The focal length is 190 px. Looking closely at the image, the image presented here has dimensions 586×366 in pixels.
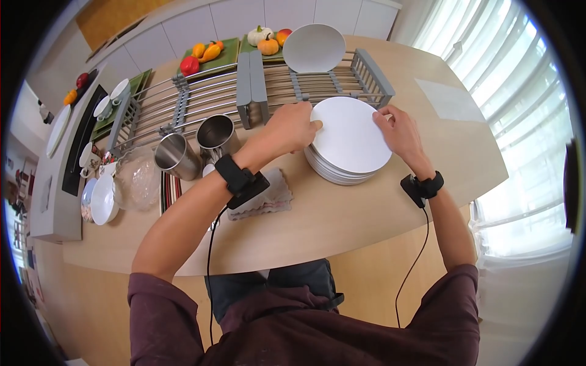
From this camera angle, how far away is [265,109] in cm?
37.2

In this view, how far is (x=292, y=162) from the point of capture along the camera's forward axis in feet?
1.292

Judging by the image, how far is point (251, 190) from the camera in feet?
0.873

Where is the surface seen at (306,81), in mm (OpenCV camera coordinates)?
(40, -294, 471)

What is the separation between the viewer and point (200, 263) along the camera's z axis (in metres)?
0.351

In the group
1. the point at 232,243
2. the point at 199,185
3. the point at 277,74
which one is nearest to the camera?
the point at 199,185

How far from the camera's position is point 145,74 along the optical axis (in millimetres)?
475

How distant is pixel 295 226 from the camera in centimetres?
35.8

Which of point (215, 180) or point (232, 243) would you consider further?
point (232, 243)

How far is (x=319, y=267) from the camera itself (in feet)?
1.760

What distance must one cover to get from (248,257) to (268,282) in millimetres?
230

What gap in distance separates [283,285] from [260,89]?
510 mm

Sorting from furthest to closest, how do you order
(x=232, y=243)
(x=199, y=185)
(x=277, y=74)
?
1. (x=277, y=74)
2. (x=232, y=243)
3. (x=199, y=185)

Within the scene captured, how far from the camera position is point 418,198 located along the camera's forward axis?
311mm

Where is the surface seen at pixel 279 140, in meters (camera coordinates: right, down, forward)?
(-0.016, -0.057, 0.233)

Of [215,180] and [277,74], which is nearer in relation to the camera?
[215,180]

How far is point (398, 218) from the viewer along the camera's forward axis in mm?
372

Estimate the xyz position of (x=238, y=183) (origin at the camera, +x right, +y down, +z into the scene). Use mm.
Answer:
(-61, -2, 207)

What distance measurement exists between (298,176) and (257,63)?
29.7cm

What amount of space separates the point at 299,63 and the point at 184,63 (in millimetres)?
373

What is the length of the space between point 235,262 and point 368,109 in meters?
0.411

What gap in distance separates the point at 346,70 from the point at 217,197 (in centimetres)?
54.2

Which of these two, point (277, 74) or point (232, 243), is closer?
point (232, 243)
